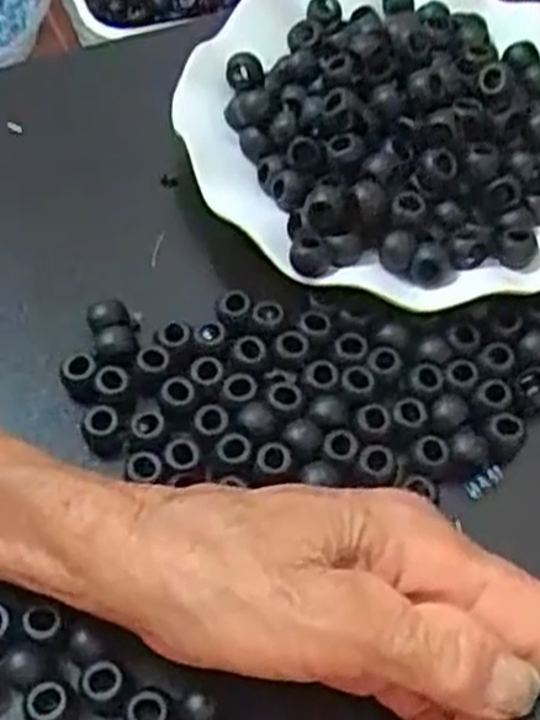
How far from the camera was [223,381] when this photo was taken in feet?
1.044

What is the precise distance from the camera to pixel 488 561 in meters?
0.231

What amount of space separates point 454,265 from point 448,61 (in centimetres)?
8.6

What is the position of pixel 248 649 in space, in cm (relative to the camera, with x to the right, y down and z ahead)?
(-0.5, 6.9, 21.5)

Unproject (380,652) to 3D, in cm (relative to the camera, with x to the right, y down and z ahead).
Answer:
(2.6, 6.9, 21.1)

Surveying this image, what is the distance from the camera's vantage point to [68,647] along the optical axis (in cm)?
27.1

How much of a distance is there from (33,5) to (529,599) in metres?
0.656

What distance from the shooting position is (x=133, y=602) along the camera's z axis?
228 mm

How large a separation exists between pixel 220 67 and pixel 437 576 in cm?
22.9

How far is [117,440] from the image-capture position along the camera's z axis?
309 millimetres

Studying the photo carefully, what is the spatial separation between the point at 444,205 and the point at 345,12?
4.36 inches

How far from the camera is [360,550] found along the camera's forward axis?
227 mm

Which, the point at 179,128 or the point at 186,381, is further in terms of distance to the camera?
the point at 179,128

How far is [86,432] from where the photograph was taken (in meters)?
0.306

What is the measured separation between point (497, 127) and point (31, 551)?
231mm

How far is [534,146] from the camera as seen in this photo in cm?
35.3

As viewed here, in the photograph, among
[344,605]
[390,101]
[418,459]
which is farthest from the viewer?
[390,101]

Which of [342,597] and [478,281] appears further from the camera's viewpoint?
[478,281]

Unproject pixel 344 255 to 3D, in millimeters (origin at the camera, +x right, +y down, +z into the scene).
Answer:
(27, -38, 329)

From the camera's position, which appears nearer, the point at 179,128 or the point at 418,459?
the point at 418,459

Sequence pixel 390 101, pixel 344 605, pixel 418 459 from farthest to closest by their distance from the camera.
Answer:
1. pixel 390 101
2. pixel 418 459
3. pixel 344 605

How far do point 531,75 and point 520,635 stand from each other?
0.233 m

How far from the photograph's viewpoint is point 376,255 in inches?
13.03
